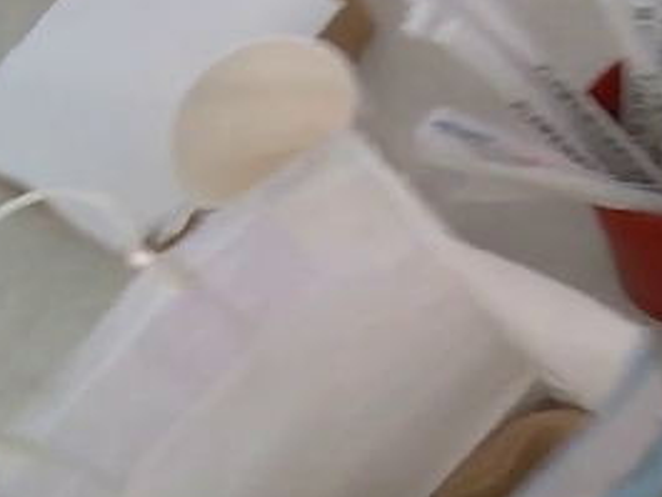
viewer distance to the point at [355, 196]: 0.299 m
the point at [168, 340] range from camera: 0.306 m
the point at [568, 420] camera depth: 0.451 m
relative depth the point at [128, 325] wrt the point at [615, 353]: 0.064 m
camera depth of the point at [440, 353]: 0.390 m
